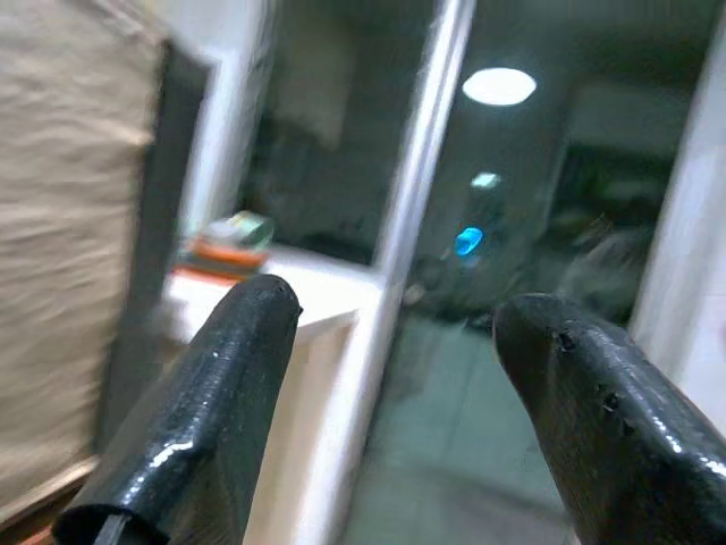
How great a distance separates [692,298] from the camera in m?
0.848

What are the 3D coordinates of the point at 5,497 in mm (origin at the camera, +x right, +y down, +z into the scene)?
(-287, 185, 367)

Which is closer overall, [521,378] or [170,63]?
[521,378]

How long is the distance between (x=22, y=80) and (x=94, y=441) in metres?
0.335

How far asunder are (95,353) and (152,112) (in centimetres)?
23.1

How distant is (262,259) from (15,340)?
0.701 metres

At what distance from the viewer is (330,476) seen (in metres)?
1.106

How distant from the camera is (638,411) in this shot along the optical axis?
0.060m

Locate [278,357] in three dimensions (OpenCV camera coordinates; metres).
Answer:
(-0.016, 0.018, 0.089)

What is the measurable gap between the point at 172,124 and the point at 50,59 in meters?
0.134

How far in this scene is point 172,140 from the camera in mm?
458

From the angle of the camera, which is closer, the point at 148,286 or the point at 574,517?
the point at 574,517

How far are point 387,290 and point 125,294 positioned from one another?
2.368 ft

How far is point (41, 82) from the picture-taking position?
0.318 metres

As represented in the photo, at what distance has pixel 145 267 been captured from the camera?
18.21 inches

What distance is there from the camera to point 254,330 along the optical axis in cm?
7.4

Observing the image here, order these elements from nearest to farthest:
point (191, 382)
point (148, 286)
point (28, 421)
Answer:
point (191, 382), point (28, 421), point (148, 286)

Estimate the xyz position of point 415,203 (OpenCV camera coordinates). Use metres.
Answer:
(0.130, -0.154, 1.104)

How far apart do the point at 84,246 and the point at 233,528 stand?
39.0 centimetres

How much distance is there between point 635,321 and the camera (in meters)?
0.926

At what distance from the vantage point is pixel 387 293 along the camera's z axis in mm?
1106

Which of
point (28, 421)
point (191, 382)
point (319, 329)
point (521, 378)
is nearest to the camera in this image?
point (191, 382)

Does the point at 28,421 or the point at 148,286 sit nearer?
the point at 28,421
